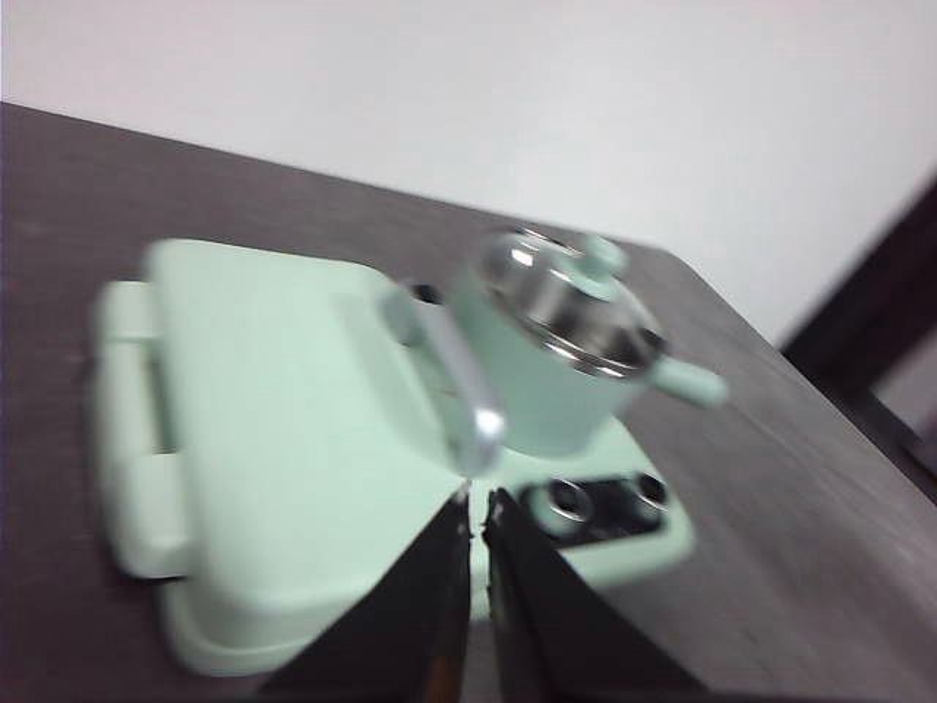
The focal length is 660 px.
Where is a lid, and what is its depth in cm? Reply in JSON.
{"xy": [558, 292], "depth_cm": 44.9}
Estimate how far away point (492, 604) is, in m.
0.115
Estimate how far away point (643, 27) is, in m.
0.829
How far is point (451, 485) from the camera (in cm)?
35.1
